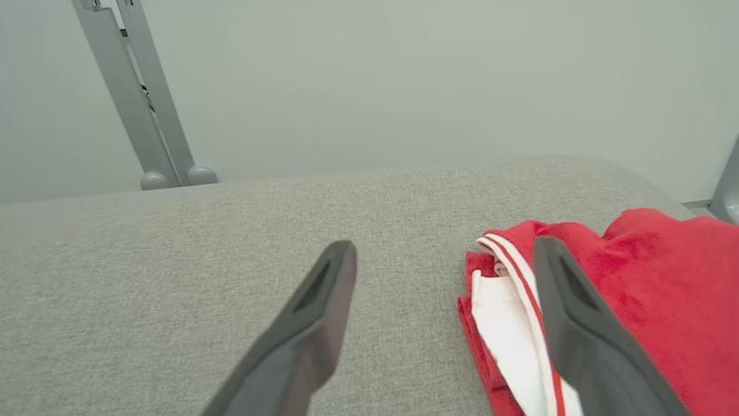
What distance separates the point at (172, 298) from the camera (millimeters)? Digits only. 274
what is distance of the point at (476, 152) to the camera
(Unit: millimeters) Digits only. 722
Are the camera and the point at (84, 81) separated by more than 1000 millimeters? no
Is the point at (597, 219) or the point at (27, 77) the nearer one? point at (597, 219)
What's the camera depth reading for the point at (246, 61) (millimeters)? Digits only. 633
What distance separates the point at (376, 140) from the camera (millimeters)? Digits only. 705
